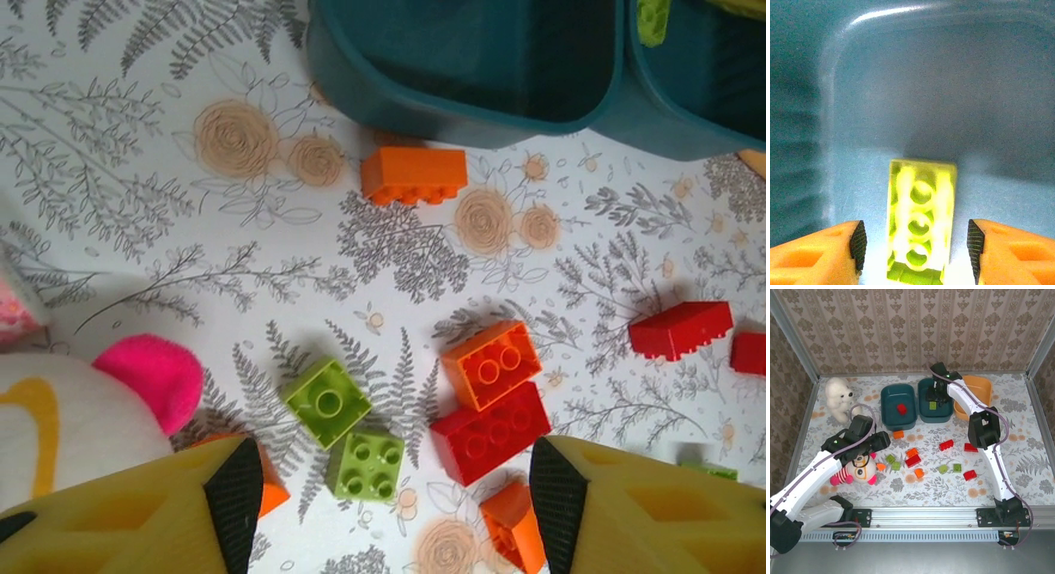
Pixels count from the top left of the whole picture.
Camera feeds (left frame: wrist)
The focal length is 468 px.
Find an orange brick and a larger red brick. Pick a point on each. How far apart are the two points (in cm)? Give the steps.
Orange brick: pixel (491, 364), depth: about 25.7 cm
Larger red brick: pixel (491, 430), depth: about 25.4 cm
Difference across the image: about 3.6 cm
Depth difference = 25.7 - 25.4 = 0.3 cm
Straight-line distance = sqrt(difference across the image^2 + depth difference^2) = sqrt(3.6^2 + 0.3^2) = 3.6 cm
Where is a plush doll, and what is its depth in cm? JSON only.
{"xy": [72, 420], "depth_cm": 14.5}
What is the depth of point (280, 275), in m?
0.236
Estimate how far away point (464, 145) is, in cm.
27.4
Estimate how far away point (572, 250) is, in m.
0.308
